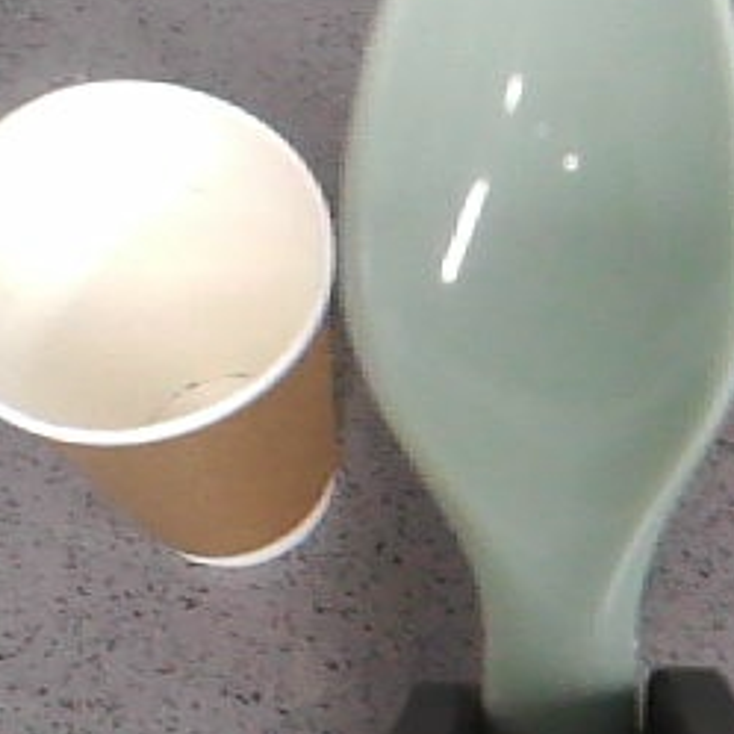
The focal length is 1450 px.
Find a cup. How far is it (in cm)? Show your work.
Pixel: (125, 249)
Edge pixels: (59, 445), (287, 144)
Size in the image = sqrt((287 - 59)^2 + (445 - 144)^2) = 378 px
True size: about 8.6 cm
Depth = focal length * true size / size in the image = 1450 * 8.6 / 378 = 33.0 cm
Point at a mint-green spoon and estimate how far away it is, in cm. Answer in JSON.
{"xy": [549, 163], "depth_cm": 14.8}
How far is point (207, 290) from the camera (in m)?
0.371
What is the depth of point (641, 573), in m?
0.129
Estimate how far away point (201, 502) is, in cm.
34.8
